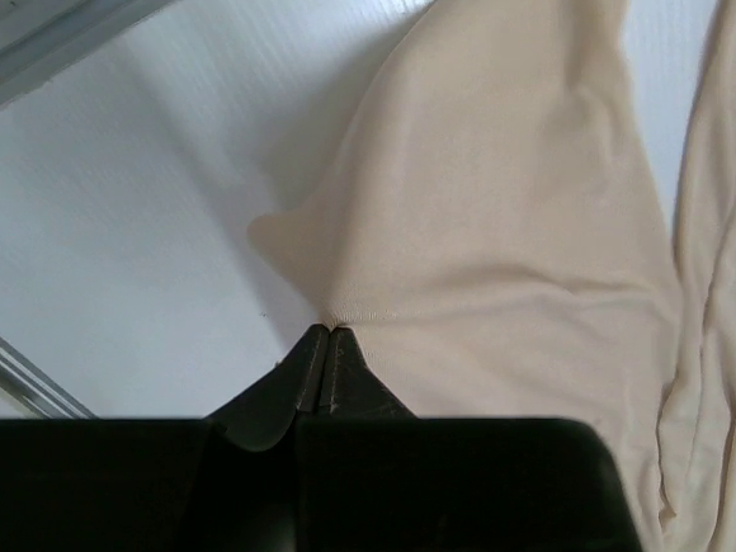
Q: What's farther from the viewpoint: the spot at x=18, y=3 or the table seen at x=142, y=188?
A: the table seen at x=142, y=188
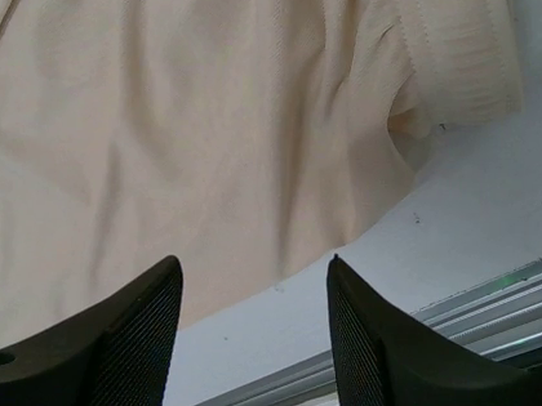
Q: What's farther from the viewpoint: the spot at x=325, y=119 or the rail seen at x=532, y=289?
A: the rail seen at x=532, y=289
